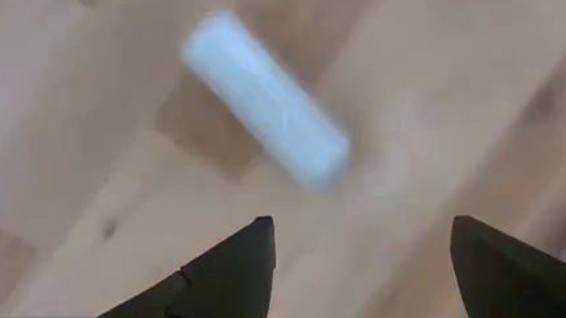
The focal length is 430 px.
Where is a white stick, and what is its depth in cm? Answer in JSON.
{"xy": [268, 118], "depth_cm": 16.9}
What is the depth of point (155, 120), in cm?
18.0
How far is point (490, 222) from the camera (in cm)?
21.4
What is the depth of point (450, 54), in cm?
19.3
